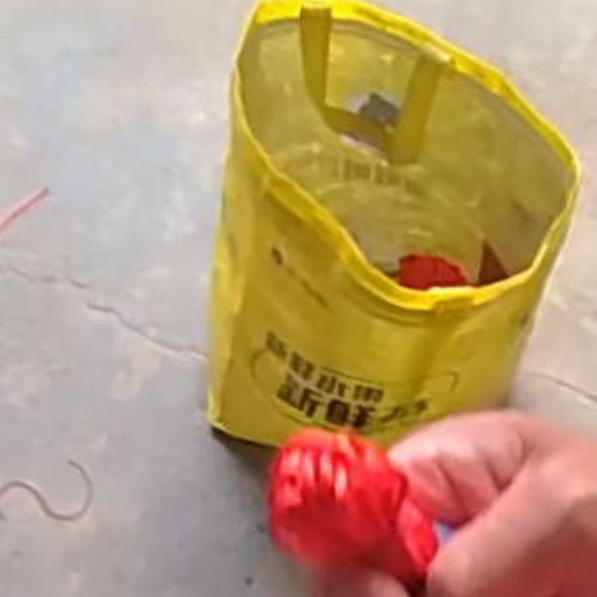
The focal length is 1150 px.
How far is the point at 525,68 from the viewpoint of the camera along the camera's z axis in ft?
3.774

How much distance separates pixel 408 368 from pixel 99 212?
0.414 metres

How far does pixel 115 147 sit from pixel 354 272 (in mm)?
466

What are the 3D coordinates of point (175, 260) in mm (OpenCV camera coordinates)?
(-106, -33, 987)

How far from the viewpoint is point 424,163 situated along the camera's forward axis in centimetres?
89.6

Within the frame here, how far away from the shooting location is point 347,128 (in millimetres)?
899

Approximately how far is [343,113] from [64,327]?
29.2 centimetres

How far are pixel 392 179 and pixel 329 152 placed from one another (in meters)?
0.055

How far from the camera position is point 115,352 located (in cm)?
94.4

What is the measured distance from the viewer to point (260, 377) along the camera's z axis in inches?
32.22

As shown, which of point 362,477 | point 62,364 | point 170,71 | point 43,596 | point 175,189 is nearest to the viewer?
point 362,477

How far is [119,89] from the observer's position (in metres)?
1.139

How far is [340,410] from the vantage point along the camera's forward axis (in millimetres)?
784

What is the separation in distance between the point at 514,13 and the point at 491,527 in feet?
3.210

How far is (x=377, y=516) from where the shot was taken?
285mm

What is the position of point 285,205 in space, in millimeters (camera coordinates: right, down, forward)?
(-8, -57, 706)

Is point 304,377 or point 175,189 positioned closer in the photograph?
point 304,377

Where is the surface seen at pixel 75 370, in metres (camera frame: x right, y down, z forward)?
(-0.183, 0.059, 0.933)

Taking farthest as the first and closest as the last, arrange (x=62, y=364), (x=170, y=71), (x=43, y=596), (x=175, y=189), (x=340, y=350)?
(x=170, y=71) > (x=175, y=189) > (x=62, y=364) > (x=43, y=596) > (x=340, y=350)

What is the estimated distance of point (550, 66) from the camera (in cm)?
115.2

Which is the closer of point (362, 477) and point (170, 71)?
point (362, 477)

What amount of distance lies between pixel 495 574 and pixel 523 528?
13 millimetres
